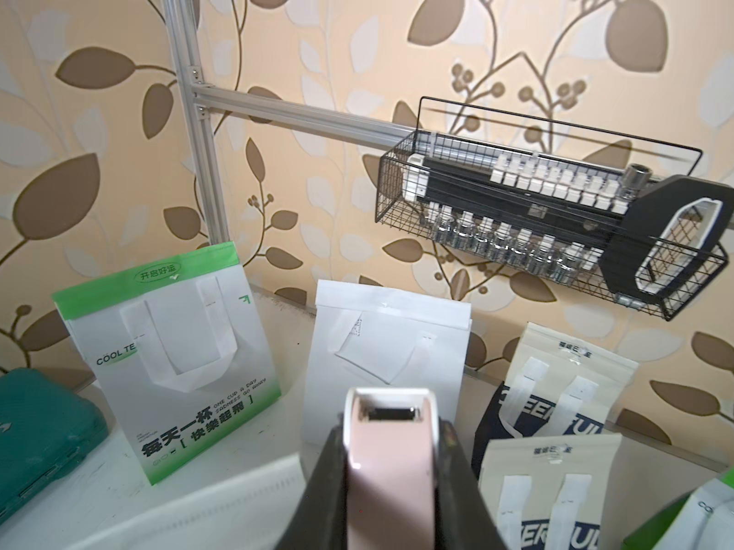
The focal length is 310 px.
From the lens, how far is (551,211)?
13.24 inches

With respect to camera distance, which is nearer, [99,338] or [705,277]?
[705,277]

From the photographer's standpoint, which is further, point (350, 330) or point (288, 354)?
point (288, 354)

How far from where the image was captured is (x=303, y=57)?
535 mm

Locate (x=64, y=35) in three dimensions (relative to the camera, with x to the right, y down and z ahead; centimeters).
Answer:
(-43.7, -32.3, 46.8)

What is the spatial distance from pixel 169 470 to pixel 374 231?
48.2cm

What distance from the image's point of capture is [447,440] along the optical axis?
75 millimetres

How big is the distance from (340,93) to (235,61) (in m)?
0.226

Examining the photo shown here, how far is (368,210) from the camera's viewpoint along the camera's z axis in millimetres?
606

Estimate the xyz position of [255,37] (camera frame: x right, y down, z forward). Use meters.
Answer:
(-0.197, -0.396, 0.556)

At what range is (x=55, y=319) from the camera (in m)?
0.570

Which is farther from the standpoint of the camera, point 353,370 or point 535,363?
point 353,370

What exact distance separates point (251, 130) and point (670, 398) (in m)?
0.925

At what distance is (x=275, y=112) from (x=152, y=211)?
0.323 meters

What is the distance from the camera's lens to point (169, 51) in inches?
23.39

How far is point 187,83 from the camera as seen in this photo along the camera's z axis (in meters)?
0.624

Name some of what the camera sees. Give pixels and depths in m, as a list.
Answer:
- pink stapler (387,481): 0.071 m

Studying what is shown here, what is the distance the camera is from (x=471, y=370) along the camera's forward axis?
0.664 meters
